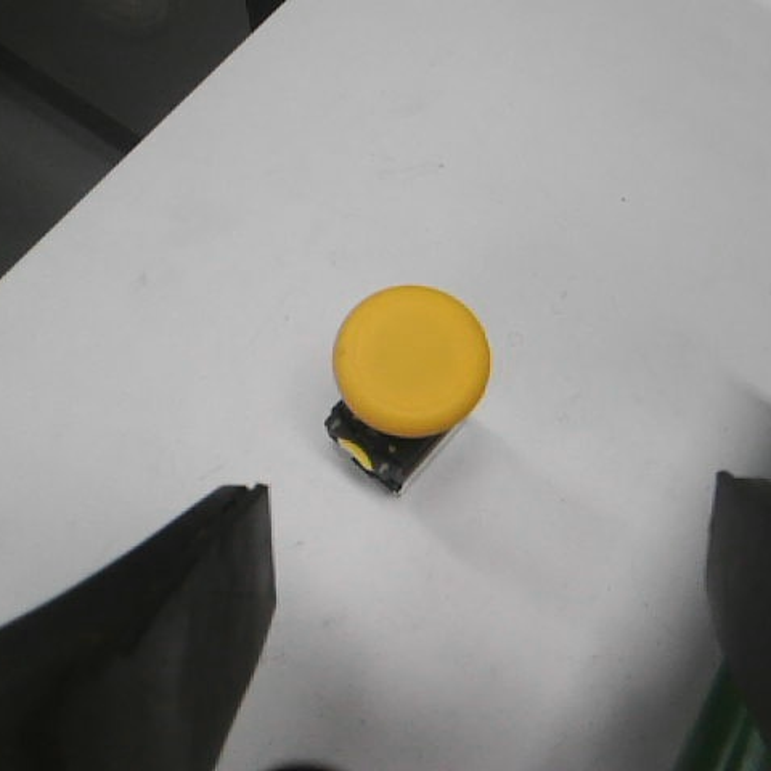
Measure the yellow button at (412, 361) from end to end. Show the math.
Physical size ≈ 3.8 cm
Edge pixels: (334, 361), (489, 361)
Apparent size = 489 - 334 = 155 px
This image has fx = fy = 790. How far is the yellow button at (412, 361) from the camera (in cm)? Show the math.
Depth = focal length × physical size / apparent size = 790 × 3.8 / 155 = 19.4 cm
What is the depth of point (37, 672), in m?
0.066
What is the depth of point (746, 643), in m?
0.106
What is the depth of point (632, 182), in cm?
31.3
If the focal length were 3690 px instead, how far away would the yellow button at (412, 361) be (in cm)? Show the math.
Depth = focal length × physical size / apparent size = 3690 × 3.8 / 155 = 90.5 cm
